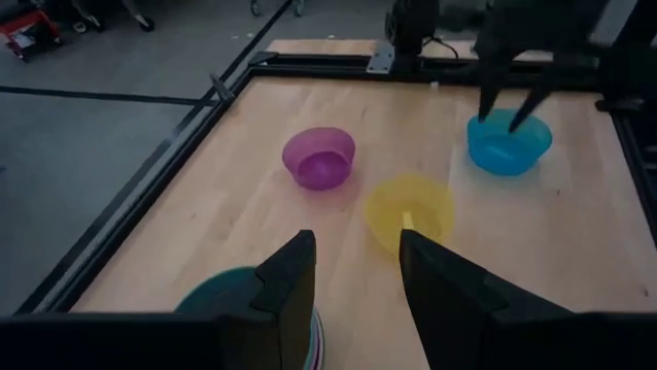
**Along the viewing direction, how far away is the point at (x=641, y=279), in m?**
0.379 m.

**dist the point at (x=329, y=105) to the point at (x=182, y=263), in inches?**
16.0 in.

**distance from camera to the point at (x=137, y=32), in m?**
3.143 m.

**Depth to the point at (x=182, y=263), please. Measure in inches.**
19.0 in.

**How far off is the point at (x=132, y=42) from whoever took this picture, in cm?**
301.1 cm.

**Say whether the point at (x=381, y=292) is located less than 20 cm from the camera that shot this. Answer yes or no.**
No.

